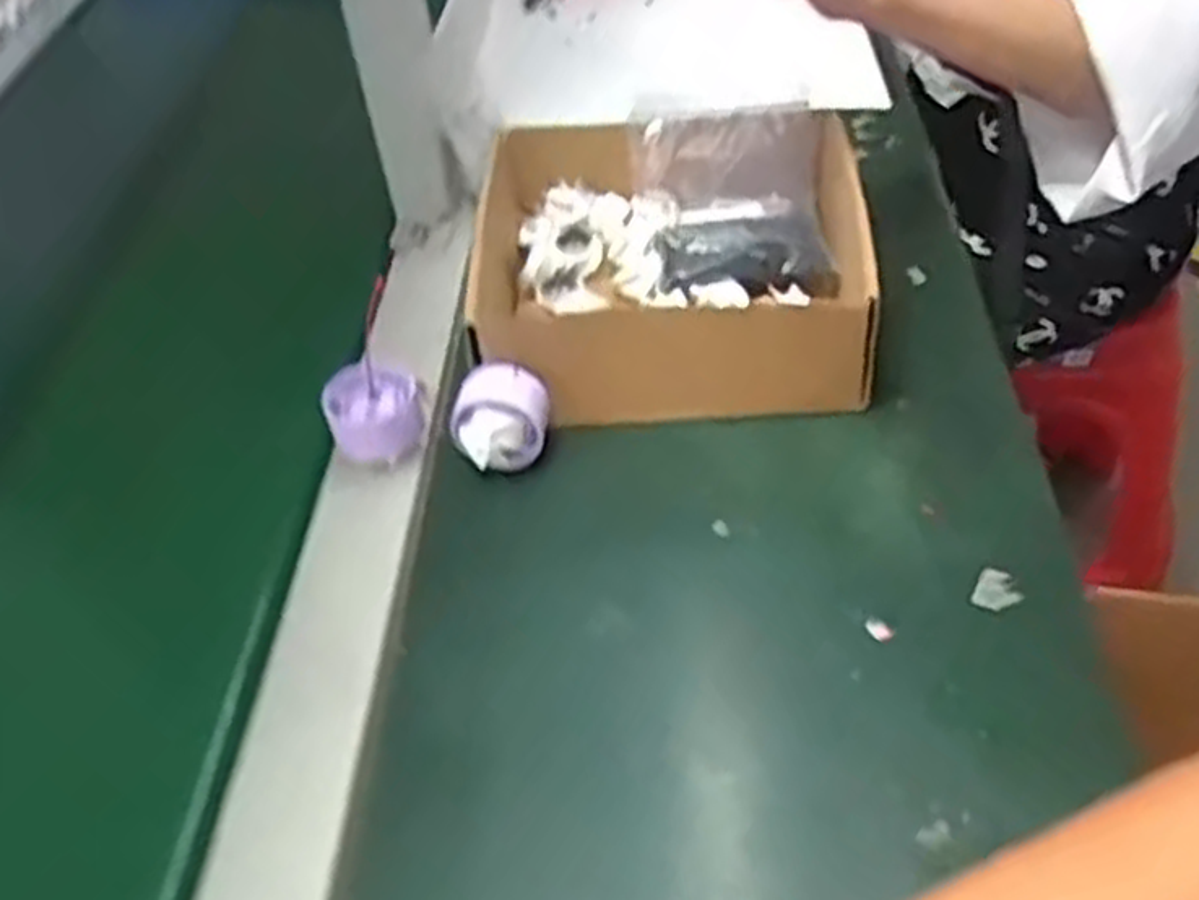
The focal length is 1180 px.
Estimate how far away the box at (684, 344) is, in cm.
68.6
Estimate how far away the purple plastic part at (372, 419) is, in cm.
60.7
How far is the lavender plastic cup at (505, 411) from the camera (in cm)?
60.1
